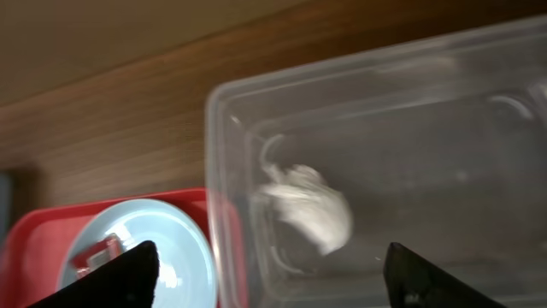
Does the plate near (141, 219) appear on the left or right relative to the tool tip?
Left for the plate.
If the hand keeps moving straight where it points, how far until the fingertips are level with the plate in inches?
7.0 inches ahead.
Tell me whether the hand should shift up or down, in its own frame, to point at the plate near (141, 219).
Move the gripper down.
